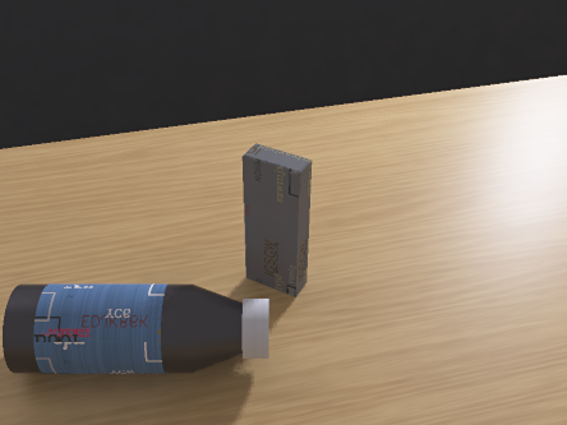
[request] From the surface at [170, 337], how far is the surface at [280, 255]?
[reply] ~85 millimetres
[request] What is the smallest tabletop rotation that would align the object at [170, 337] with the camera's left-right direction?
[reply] ~1°
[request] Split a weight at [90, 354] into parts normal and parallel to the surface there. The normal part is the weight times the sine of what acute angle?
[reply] ~14°
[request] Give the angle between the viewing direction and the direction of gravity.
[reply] ~52°
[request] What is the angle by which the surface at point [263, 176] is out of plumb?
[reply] ~0°
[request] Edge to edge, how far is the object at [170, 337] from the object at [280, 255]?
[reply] ~32 millimetres
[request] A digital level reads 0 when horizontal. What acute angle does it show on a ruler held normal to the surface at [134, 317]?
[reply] ~61°
